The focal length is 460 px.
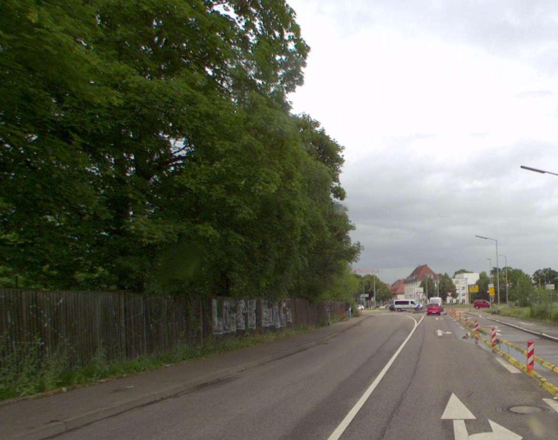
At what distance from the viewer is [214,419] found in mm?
6460

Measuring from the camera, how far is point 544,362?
371 inches

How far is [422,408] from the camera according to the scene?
19.2 ft

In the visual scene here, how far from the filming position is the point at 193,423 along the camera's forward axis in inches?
253

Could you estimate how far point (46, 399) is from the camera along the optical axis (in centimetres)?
859

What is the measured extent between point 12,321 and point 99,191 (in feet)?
9.85

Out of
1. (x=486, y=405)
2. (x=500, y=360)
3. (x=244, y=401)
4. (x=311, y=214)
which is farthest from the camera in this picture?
(x=311, y=214)

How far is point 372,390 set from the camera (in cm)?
745

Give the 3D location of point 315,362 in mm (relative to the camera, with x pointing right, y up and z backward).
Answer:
(918, -3657, -12218)

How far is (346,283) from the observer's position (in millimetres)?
32968

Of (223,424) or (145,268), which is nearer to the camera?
(223,424)

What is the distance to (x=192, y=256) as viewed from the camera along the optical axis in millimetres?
12857

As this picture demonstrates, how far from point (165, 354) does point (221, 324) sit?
4888 millimetres

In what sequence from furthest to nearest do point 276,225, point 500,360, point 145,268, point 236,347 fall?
point 236,347 > point 276,225 > point 145,268 > point 500,360

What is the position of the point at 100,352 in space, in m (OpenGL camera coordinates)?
(-4.03, -3.16, -12.34)

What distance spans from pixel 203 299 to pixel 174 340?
2.03 m

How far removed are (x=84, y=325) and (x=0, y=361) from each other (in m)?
2.58

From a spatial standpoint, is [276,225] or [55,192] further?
[276,225]

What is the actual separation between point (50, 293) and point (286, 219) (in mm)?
6089

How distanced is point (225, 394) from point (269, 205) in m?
6.98

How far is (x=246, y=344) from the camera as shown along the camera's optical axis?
17.4 metres

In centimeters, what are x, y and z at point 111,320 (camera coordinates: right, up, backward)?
(-390, -251, -1289)

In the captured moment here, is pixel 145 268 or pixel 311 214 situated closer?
pixel 145 268
